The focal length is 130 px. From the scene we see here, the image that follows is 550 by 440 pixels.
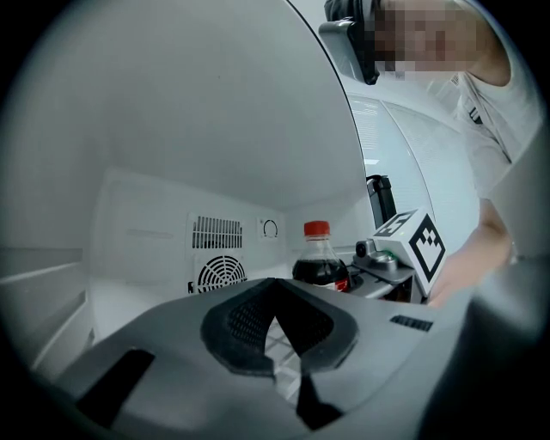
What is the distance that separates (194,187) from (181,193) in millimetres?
21

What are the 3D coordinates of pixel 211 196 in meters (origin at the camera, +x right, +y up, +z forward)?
(-0.100, 0.035, 0.192)

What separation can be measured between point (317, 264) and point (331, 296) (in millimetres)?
51

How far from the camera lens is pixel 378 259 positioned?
12.0cm

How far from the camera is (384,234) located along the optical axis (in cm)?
13.3

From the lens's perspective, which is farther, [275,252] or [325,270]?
[275,252]

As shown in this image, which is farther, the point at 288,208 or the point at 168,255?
the point at 288,208

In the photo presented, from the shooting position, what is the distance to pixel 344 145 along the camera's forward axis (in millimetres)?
116

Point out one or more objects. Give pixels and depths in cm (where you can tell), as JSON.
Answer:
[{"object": "round fan grille", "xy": [216, 275], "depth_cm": 17.8}, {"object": "wire shelf", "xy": [279, 343]}]

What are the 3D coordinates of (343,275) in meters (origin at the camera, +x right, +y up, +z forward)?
(0.069, -0.058, 0.116)

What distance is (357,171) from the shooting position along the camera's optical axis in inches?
6.39

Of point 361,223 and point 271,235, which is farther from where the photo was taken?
point 271,235

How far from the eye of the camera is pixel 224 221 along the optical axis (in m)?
0.206

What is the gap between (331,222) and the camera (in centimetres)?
25.9

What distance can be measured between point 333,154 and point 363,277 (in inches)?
5.74

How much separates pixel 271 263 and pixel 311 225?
176 mm

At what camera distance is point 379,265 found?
116mm

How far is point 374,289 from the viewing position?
97mm
